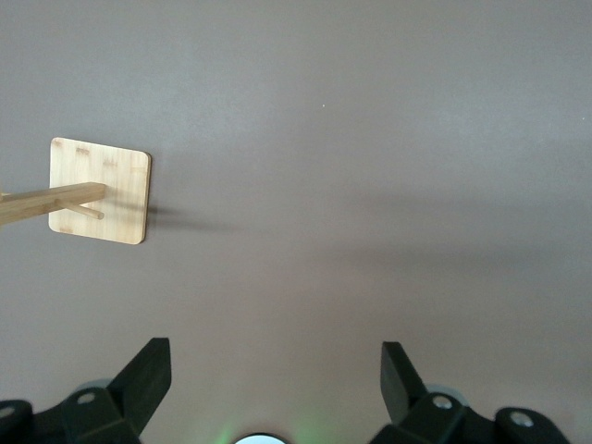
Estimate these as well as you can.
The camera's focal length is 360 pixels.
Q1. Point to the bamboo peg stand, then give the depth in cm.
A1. 100,191, 59 cm

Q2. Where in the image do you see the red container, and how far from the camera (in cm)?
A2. Not in this picture

